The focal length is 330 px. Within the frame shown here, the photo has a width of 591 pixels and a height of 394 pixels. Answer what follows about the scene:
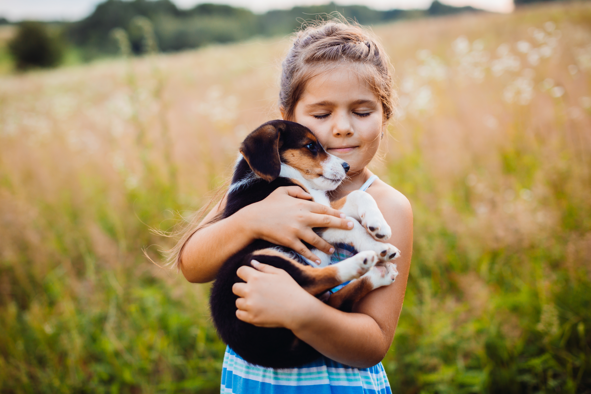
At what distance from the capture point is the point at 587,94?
4836mm

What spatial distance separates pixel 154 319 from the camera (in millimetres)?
3238

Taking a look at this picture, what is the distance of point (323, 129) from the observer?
1783mm

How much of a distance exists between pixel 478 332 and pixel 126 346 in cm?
308

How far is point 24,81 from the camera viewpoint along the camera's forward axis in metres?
16.1

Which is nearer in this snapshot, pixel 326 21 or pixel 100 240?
pixel 326 21

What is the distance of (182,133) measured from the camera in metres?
6.67

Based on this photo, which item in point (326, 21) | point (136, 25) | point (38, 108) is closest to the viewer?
point (326, 21)

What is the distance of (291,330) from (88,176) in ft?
18.6

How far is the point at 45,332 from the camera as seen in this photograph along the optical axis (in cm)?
323

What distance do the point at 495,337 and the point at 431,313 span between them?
1.56 feet

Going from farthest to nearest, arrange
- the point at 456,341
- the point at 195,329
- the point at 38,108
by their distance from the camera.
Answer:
1. the point at 38,108
2. the point at 195,329
3. the point at 456,341

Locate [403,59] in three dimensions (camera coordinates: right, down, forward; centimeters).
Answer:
(295, -374, 903)

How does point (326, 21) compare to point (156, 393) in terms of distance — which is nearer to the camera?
point (326, 21)

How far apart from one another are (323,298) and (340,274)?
183mm

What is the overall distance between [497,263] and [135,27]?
16.5 ft

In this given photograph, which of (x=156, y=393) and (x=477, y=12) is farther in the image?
(x=477, y=12)

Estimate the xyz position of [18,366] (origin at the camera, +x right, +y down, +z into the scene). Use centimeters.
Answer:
(-251, 153, 299)

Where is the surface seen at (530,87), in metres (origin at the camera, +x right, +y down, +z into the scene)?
(3.43, -1.59, 4.83)

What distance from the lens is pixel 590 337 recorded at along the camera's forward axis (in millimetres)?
2527

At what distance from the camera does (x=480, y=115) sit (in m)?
5.24

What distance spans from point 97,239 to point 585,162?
18.2ft

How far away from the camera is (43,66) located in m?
34.8
